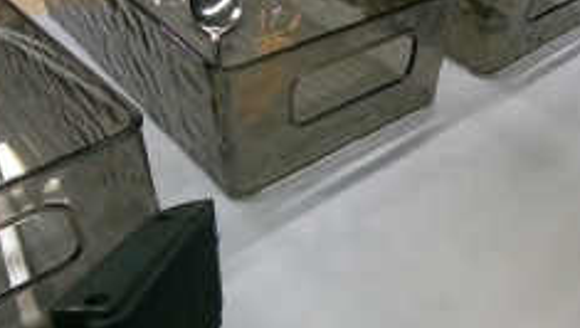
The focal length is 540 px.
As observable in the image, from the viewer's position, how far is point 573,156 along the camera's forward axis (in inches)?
11.57

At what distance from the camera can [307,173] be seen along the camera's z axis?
28.8cm

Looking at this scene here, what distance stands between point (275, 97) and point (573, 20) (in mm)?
279

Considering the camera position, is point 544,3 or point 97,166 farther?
point 544,3

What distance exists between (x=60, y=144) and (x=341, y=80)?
16.7cm

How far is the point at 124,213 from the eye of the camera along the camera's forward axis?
21.3cm

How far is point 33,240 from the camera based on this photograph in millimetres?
252

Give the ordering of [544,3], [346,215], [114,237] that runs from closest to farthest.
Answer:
1. [114,237]
2. [346,215]
3. [544,3]

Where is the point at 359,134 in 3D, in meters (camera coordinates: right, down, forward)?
(0.040, -0.017, 0.302)

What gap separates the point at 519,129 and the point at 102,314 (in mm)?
299

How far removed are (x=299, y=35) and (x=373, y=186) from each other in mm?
159

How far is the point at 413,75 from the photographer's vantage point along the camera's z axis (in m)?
0.303

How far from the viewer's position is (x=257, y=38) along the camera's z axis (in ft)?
1.280

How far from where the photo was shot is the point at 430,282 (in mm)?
232

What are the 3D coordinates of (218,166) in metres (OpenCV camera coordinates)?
(-0.033, 0.002, 0.267)

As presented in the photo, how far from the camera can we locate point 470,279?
232 mm

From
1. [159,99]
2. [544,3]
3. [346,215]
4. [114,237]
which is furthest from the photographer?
[544,3]

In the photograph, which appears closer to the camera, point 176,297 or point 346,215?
point 176,297

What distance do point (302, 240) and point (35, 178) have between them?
0.380ft

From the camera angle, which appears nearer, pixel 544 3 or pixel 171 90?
pixel 171 90

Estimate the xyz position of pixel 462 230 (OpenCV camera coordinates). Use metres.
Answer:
(0.085, 0.033, 0.255)

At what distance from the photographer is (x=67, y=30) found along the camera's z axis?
39.3cm

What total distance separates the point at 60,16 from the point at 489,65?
295 mm
